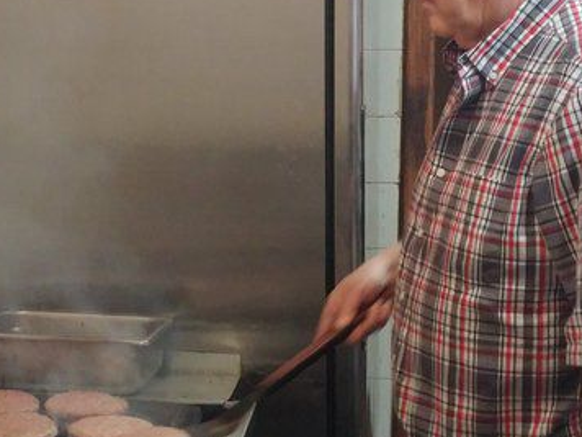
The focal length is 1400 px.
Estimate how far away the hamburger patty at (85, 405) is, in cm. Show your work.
Edges: (44, 411), (126, 400)
Real size ≈ 15.5 cm
Size in the image = √((126 − 44)² + (411 − 400)²) = 83 px
Depth = focal length × real size / size in the image = 1400 × 15.5 / 83 = 261.4 cm
